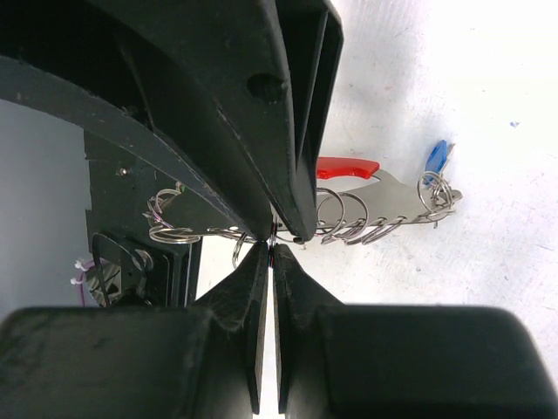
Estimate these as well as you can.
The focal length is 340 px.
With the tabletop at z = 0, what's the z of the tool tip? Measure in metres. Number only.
0.155
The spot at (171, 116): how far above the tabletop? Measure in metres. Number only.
0.203
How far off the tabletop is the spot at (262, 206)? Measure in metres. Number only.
0.162
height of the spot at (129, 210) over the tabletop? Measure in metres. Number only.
0.000
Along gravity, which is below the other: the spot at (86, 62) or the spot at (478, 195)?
spot at (478, 195)
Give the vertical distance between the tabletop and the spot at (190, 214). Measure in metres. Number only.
0.150
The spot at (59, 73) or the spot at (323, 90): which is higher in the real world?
spot at (59, 73)
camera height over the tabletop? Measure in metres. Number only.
0.276
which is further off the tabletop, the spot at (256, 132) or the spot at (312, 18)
spot at (256, 132)
